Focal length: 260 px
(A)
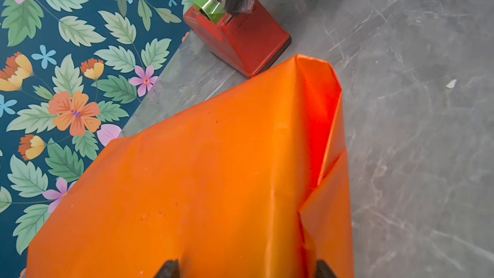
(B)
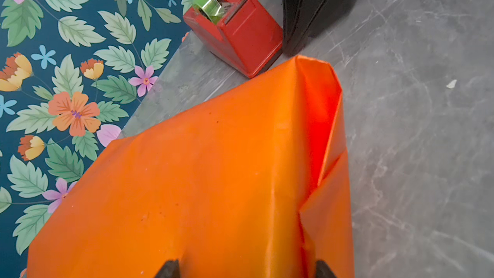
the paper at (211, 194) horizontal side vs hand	left
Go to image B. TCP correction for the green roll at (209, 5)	left 39 millimeters, up 71 millimeters
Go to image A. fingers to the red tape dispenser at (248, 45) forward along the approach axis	210 millimeters
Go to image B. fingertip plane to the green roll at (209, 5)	271 millimeters
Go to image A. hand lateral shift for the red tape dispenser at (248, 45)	right 5 millimeters
